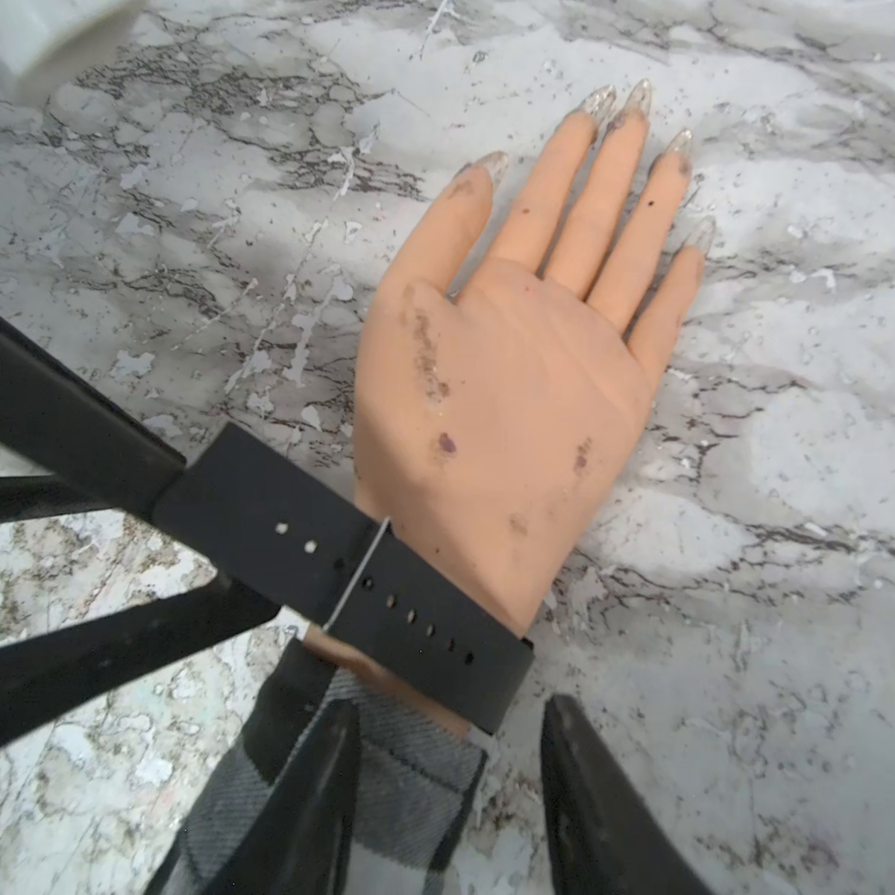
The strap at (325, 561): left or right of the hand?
Left

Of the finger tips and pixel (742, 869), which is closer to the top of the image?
The finger tips

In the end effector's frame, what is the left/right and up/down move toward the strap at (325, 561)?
Left 20 mm and up 32 mm

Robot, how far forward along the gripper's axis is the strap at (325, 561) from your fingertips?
7 mm

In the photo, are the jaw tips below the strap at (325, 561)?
Yes

